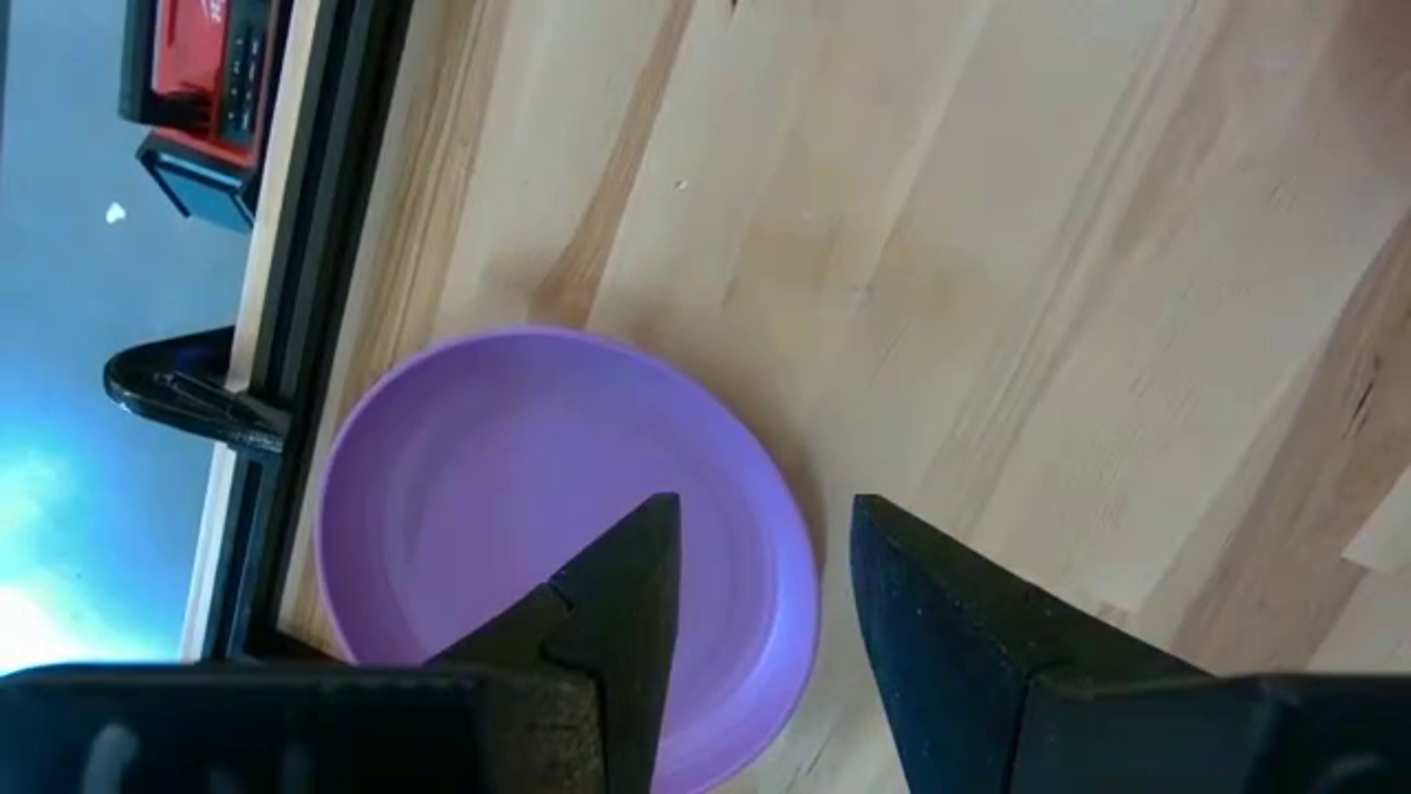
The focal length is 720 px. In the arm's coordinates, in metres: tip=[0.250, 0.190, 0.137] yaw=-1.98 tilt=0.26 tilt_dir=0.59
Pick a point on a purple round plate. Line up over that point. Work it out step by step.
Purple round plate: pixel (532, 426)
Spot straight below the gripper: (835, 371)
Error right in the image: about -0.115 m
Error up in the image: about -0.025 m
Image right, in the arm's axes = (cos(yaw), sin(yaw)) = (cos(-1.98), sin(-1.98)) = (-0.398, -0.917)
Image up, in the arm's axes = (-sin(yaw), cos(yaw)) = (0.917, -0.398)
Move = error right * image right + error up * image up = -0.115 * (-0.398, -0.917) + (-0.025) * (0.917, -0.398) = (0.023, 0.115) m
New position = tip + move = (0.250, 0.190) + (0.023, 0.115) = (0.273, 0.305) m
Length of the move = sqrt(0.023^2 + 0.115^2) = 0.117 m
Already lined up (within 0.02 m)? 0.117 >= 0.02, so no
